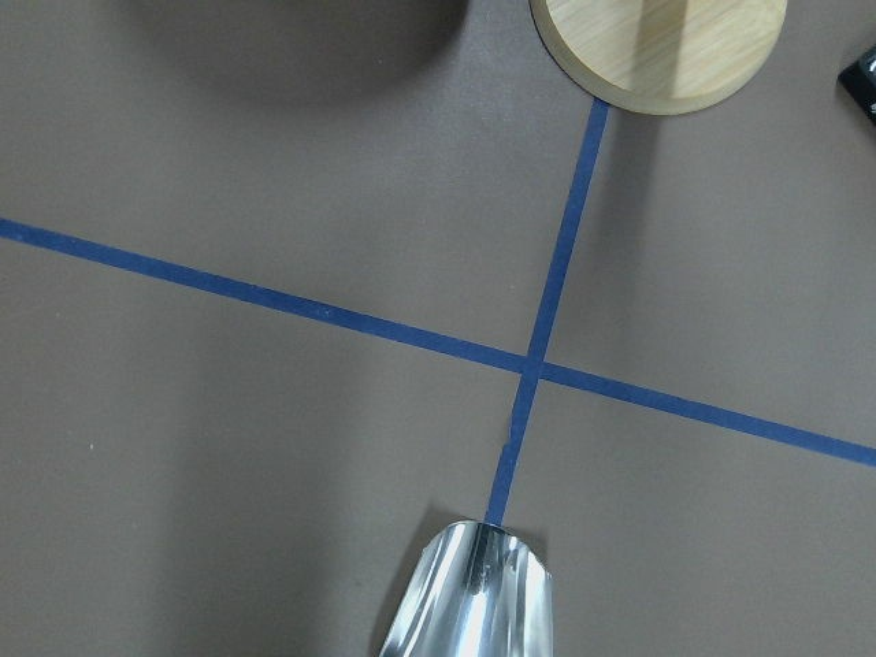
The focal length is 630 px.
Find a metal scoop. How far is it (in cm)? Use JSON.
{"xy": [475, 601], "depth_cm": 33.0}
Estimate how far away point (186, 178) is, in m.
0.347
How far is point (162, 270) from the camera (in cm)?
34.4
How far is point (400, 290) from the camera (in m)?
0.352
